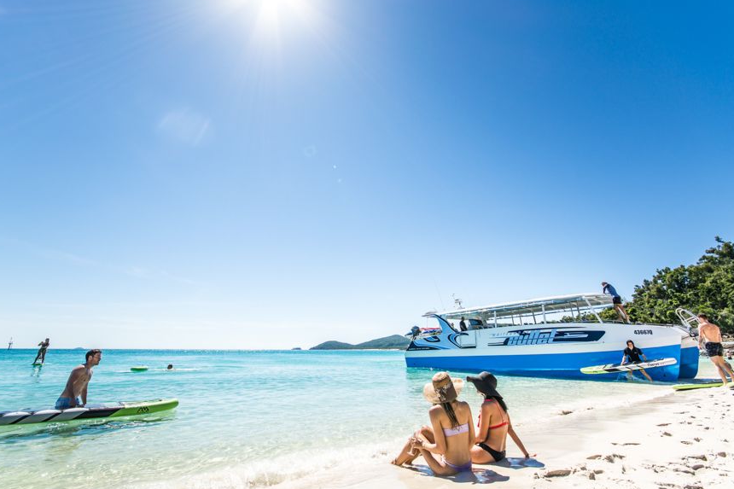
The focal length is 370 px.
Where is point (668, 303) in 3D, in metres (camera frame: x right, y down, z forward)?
(34.12, 6.72, 42.28)

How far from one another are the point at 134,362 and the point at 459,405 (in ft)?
188

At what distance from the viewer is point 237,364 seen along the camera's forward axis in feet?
141

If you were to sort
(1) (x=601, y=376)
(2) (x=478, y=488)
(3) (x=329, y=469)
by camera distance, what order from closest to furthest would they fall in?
(2) (x=478, y=488) < (3) (x=329, y=469) < (1) (x=601, y=376)

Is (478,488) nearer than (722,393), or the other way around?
(478,488)

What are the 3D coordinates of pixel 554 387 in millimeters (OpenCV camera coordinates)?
(7456, 5736, 14828)

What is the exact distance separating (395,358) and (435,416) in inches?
2806

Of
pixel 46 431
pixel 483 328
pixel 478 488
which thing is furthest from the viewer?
pixel 483 328

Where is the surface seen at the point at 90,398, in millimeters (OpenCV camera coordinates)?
(-11040, 6155, 14536)

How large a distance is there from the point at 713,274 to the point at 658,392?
4164 cm

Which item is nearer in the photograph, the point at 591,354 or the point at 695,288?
the point at 591,354

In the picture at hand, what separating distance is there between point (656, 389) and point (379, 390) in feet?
33.4

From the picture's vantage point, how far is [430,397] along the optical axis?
4350mm

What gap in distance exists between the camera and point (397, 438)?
24.8ft

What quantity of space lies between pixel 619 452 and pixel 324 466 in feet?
13.4

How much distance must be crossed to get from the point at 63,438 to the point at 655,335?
2029 centimetres

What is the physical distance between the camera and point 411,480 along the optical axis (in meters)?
4.30

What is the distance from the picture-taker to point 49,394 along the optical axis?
15117 mm

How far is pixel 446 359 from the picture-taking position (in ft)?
78.9

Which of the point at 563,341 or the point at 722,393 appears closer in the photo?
the point at 722,393

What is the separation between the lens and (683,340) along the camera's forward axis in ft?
49.7

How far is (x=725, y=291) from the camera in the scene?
37326 mm

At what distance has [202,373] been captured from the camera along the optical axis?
2755cm
